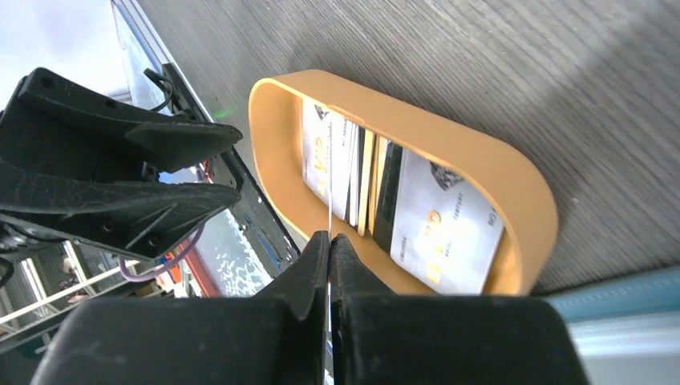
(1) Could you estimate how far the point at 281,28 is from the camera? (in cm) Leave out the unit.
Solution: 24
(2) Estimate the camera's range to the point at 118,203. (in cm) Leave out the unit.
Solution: 19
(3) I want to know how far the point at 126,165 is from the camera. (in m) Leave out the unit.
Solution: 0.24
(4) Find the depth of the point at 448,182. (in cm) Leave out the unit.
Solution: 16
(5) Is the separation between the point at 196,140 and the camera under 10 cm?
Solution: no
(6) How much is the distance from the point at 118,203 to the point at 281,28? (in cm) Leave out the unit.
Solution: 16
